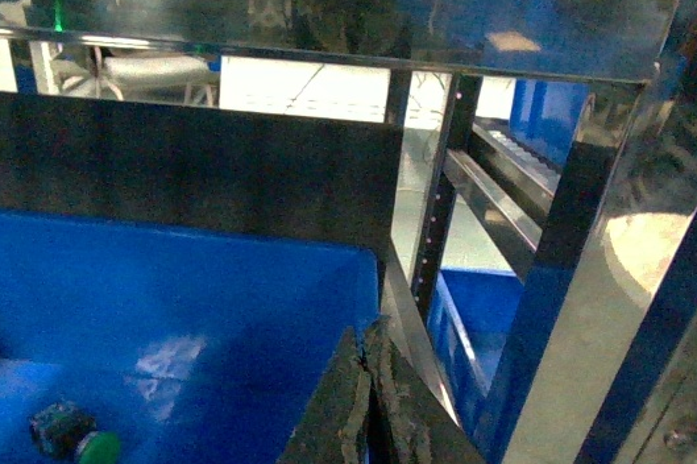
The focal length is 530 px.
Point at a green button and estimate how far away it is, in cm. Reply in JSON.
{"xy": [99, 451], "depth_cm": 42.2}
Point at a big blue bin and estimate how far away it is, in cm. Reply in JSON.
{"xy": [193, 339], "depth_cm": 52.4}
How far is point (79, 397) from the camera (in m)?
0.509
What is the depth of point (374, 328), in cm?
9.6
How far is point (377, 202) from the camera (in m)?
0.480
